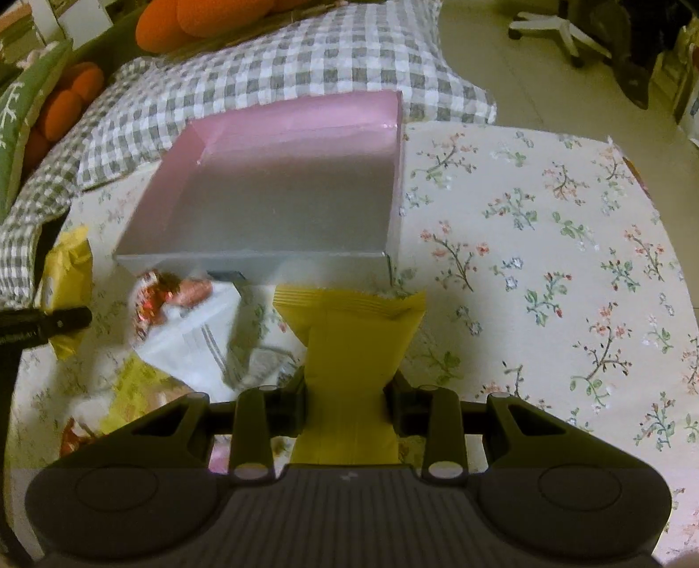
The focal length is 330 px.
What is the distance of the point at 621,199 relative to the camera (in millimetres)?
246

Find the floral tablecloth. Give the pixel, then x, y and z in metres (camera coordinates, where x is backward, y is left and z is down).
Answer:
(549, 262), at (-0.228, -0.159, -0.018)

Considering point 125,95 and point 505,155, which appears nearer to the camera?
point 505,155

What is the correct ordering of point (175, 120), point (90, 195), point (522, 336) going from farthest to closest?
point (90, 195) → point (175, 120) → point (522, 336)

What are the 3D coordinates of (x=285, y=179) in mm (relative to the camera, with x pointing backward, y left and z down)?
(-312, 63, -104)

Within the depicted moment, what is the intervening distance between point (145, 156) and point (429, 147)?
1.251ft

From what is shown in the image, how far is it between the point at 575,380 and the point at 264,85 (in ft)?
1.367

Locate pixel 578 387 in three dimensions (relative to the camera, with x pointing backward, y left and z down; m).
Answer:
(-0.181, -0.160, 0.070)

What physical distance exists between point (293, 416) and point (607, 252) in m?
0.285

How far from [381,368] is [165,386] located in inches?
6.59

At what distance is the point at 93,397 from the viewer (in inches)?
8.51

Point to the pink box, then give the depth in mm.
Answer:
[284, 192], 302 mm

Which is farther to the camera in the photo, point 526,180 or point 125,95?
point 125,95

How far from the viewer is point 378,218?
268 mm

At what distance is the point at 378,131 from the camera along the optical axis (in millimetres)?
322

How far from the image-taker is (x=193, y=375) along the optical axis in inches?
6.92

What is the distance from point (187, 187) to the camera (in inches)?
13.46

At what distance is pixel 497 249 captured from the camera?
0.241 m

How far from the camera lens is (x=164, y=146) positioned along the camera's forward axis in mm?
373
